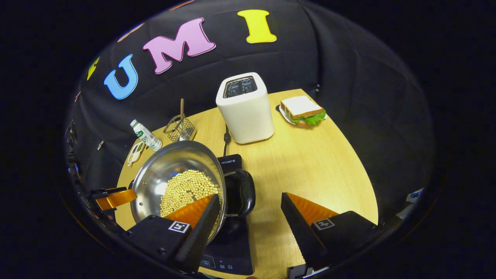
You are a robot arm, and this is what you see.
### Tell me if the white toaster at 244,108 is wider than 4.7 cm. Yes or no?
Yes

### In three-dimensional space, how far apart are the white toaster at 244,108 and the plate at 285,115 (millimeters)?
Approximately 178 mm

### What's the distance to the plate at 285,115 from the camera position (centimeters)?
Approximately 39.0 cm

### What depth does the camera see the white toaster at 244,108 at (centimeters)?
Approximately 27.0 cm

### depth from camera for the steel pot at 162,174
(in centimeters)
Approximately 26.2 cm

